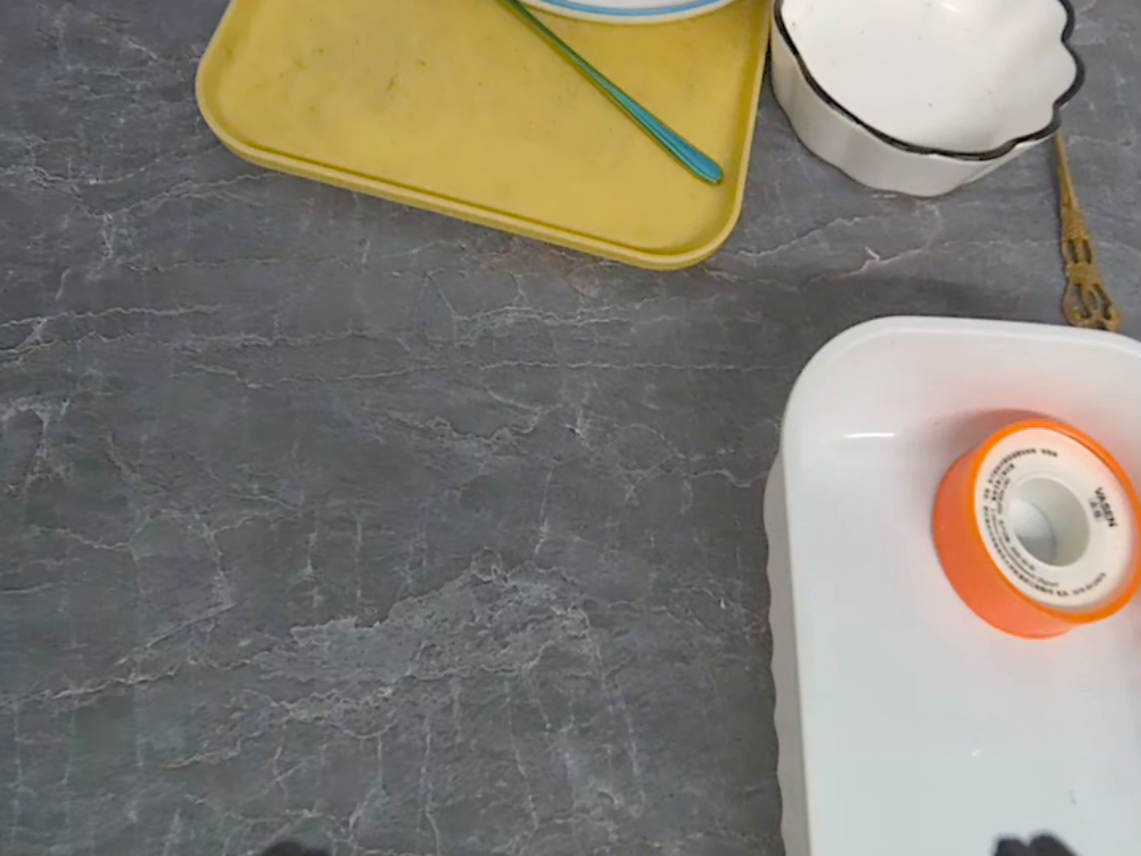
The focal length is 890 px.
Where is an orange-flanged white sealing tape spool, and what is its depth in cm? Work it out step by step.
Location: (1034, 504)
Edge pixels: (943, 566), (1134, 490)
Apparent size = sqrt((1134 - 943)^2 + (566 - 490)^2) = 206 px
True size: about 7.8 cm
Distance from the camera = focal length * true size / apparent size = 890 * 7.8 / 206 = 33.7 cm
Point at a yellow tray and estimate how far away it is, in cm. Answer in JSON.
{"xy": [380, 84], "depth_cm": 37.6}
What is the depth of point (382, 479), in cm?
31.6
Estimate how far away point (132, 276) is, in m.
0.330
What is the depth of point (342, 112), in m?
0.368
